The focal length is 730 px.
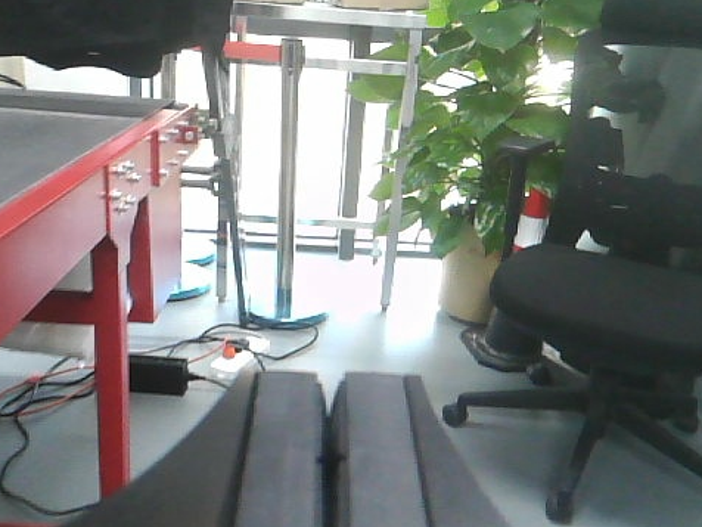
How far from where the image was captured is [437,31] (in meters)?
2.13

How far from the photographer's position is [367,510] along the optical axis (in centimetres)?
7.9

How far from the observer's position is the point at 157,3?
115.6cm

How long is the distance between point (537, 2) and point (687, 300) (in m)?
1.05

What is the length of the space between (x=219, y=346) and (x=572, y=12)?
1319mm

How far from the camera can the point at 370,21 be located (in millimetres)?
2113

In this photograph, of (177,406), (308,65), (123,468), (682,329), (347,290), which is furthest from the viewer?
(347,290)

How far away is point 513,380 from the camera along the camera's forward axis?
207.5cm

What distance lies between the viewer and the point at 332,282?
2688 millimetres

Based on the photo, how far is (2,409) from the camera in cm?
172.2

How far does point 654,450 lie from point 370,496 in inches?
75.07

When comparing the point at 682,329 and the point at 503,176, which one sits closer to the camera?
the point at 682,329

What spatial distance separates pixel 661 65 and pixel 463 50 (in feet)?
1.67

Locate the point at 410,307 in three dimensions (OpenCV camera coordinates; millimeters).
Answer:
(208, 152, 2527)

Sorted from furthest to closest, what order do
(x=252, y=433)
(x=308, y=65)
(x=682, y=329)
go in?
(x=308, y=65)
(x=682, y=329)
(x=252, y=433)

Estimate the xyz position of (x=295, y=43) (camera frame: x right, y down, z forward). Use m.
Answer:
(-0.154, -0.616, 2.035)

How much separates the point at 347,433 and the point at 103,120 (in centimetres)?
112.2

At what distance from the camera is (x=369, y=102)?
107.78 inches

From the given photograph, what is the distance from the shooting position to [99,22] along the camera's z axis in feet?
3.81

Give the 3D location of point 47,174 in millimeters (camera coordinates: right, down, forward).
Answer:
(-332, -97, 786)

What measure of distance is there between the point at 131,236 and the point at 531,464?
1058mm

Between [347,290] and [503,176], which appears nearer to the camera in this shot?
[503,176]

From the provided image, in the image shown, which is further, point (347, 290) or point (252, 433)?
point (347, 290)
